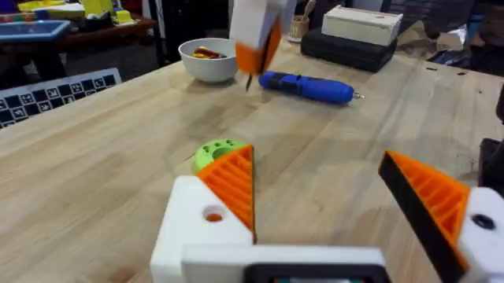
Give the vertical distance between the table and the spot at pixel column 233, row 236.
20.7 centimetres

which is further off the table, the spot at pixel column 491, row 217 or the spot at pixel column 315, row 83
the spot at pixel column 491, row 217

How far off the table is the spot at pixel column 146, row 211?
0.0 centimetres

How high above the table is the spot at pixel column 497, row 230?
19.6 centimetres

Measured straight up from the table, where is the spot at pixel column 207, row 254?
21.2 centimetres

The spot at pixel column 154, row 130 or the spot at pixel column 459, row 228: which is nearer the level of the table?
the spot at pixel column 154, row 130

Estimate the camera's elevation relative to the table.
28.9 centimetres

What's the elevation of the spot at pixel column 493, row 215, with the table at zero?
20.0 centimetres

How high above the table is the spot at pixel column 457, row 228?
19.9 centimetres

